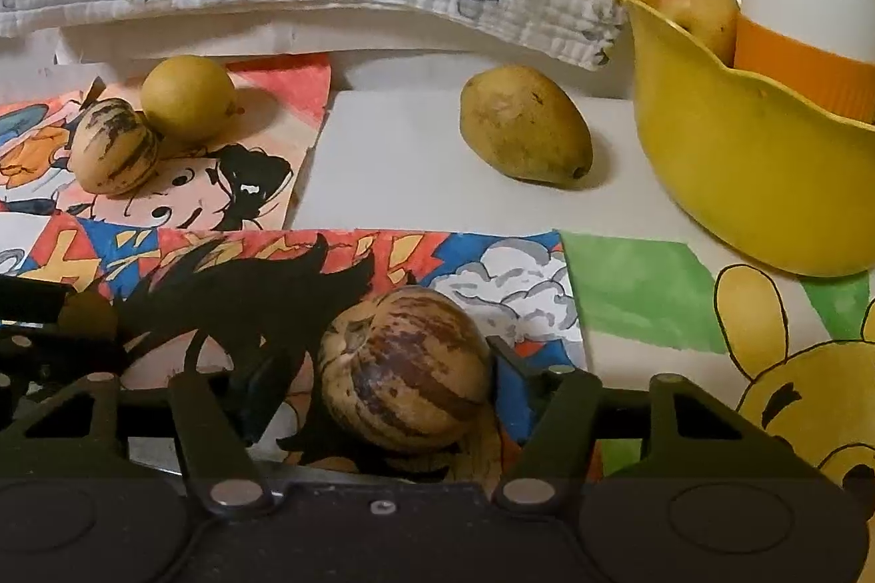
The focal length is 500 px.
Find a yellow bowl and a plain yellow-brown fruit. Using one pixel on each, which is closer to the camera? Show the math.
Yellow bowl: pixel (805, 188), depth ≈ 13.7 cm
Plain yellow-brown fruit: pixel (520, 122), depth ≈ 22.0 cm
Depths: 13.7 < 22.0
Answer: yellow bowl
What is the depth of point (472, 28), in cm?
29.4
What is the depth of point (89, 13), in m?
0.261
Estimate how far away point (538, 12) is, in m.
0.257
